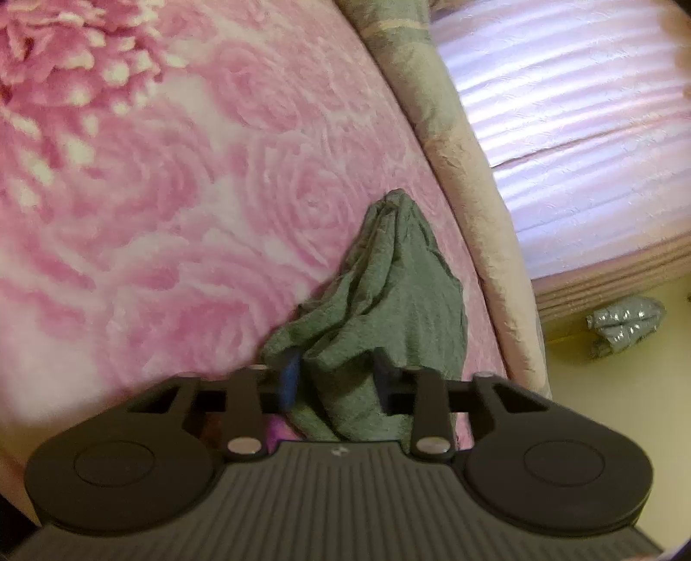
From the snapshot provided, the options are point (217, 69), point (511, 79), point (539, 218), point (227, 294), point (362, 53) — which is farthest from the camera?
point (539, 218)

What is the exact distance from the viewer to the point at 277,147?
205mm

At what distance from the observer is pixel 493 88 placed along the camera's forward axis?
1355mm

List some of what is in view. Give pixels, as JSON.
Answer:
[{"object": "silver bag", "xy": [626, 319]}, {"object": "garment", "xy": [397, 294]}]

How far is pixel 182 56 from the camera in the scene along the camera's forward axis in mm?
145

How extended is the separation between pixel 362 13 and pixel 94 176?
645mm

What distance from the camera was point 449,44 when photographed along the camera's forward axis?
130.0 centimetres

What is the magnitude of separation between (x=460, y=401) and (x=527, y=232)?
77.28 inches

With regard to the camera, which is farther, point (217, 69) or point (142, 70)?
point (217, 69)

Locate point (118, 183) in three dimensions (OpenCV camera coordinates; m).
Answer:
(-0.091, -0.038, 0.106)

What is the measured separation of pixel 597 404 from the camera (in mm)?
1436

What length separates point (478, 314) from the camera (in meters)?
0.643

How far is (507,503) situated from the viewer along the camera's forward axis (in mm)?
39

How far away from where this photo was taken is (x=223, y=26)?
0.606 ft

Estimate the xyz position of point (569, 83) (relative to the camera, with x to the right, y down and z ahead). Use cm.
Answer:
(122.9, -103.3, 115.6)

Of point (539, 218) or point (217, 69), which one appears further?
point (539, 218)

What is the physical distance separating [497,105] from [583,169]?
620 millimetres

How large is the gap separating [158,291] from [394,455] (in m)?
0.105
